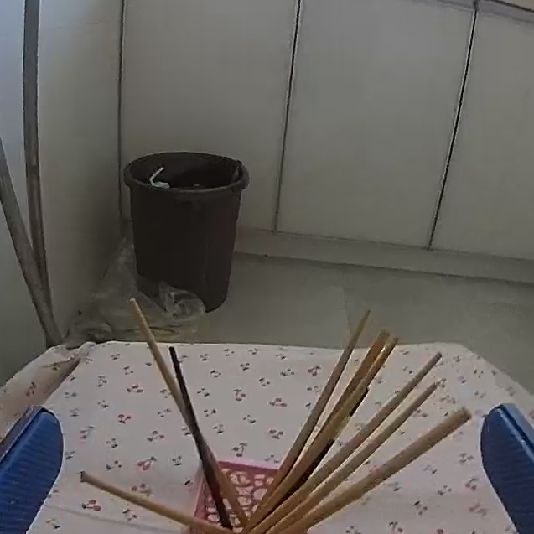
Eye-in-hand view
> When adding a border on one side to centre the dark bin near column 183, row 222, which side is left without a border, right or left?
Right
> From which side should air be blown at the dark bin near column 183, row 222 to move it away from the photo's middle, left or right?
Right
